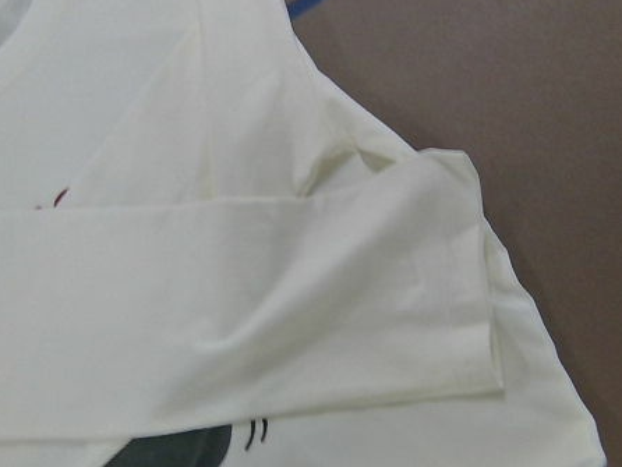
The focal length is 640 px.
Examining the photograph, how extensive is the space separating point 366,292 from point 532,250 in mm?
83

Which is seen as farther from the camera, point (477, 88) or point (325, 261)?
point (477, 88)

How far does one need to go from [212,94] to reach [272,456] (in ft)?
0.646

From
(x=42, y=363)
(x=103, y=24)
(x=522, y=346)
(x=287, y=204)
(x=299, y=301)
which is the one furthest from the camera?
(x=103, y=24)

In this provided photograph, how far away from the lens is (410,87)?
13.62 inches

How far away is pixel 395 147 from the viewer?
32.5 cm

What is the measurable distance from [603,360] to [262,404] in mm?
161

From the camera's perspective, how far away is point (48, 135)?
0.404 metres

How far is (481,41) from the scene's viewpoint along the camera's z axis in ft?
1.107

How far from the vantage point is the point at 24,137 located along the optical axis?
410 mm

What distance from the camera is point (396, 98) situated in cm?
34.7

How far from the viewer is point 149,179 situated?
36.8cm

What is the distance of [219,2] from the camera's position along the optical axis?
37.6cm

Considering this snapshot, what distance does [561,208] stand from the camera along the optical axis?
30.8cm

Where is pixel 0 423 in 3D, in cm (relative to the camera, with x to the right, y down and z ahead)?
(-17.1, 10.5, 35.8)

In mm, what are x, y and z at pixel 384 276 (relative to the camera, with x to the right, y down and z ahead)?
(35, 21, 304)

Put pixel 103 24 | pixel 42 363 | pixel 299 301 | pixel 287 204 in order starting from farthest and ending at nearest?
1. pixel 103 24
2. pixel 42 363
3. pixel 287 204
4. pixel 299 301

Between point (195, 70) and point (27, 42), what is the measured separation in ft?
0.436

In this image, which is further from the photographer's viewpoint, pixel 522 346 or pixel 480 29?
pixel 480 29

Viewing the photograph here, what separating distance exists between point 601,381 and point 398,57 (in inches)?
7.65

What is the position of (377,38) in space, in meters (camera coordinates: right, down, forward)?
(0.037, -0.108, 0.358)

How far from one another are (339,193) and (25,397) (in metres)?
0.206
